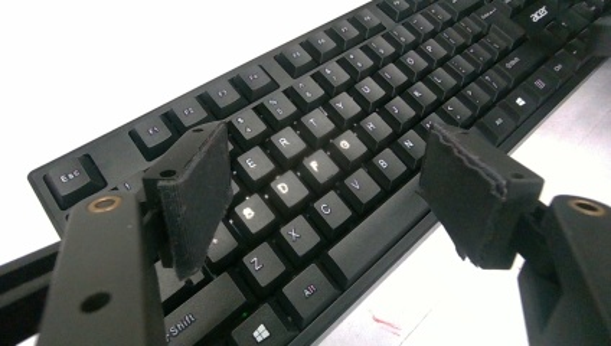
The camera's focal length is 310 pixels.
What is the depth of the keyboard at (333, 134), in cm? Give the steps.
Real size ≈ 12.8 cm
Edges: (288, 43), (396, 258)
Size in the image = √((396 − 288)² + (258 − 43)²) = 241 px
Distance = focal length × real size / size in the image = 310 × 12.8 / 241 = 16.5 cm
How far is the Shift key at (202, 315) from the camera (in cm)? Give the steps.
Real size ≈ 1.4 cm
Edges: (190, 298), (212, 329)
Size in the image = √((212 − 190)² + (329 − 298)²) = 38 px
Distance = focal length × real size / size in the image = 310 × 1.4 / 38 = 11.4 cm
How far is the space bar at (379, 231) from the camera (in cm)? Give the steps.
Real size ≈ 1.5 cm
Edges: (368, 218), (391, 244)
Size in the image = √((391 − 368)² + (244 − 218)²) = 35 px
Distance = focal length × real size / size in the image = 310 × 1.5 / 35 = 13.3 cm
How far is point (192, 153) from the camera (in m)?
0.08
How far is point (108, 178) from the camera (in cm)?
13.4
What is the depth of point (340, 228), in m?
0.14
